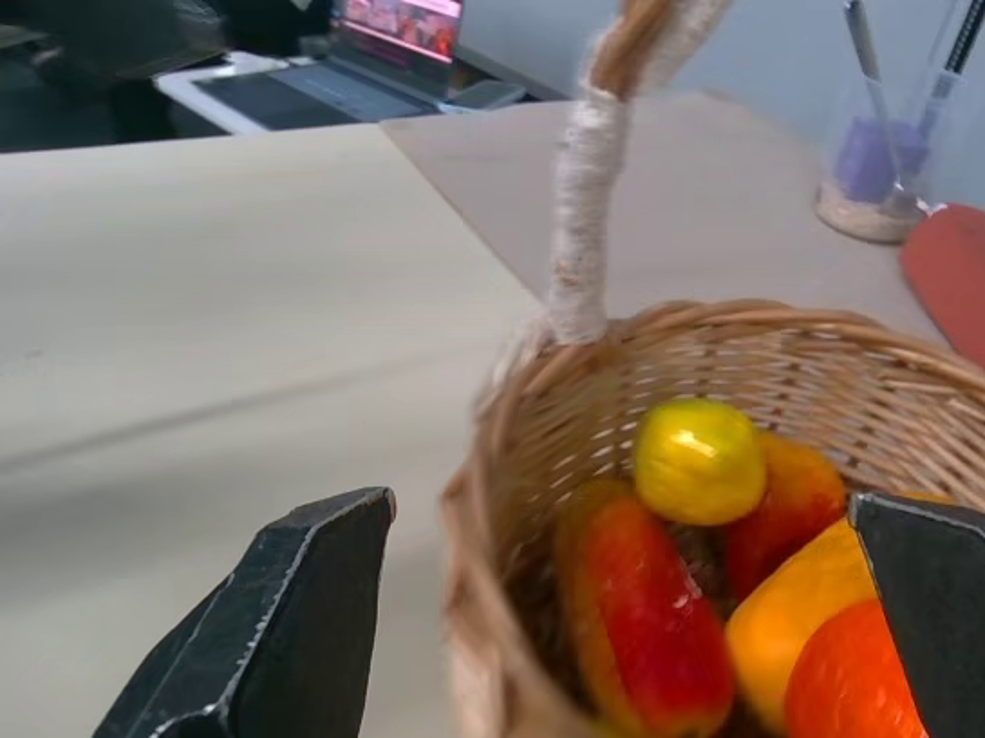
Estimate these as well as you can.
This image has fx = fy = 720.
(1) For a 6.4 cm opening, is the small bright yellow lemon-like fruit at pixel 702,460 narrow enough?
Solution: yes
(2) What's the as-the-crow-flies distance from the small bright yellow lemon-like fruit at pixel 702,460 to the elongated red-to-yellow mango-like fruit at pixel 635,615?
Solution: approximately 6.2 cm
